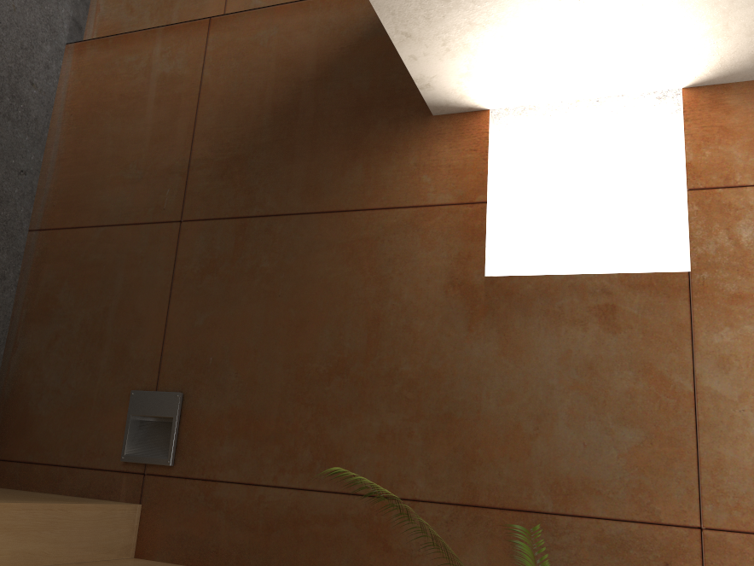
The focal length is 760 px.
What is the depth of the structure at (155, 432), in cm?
280.9
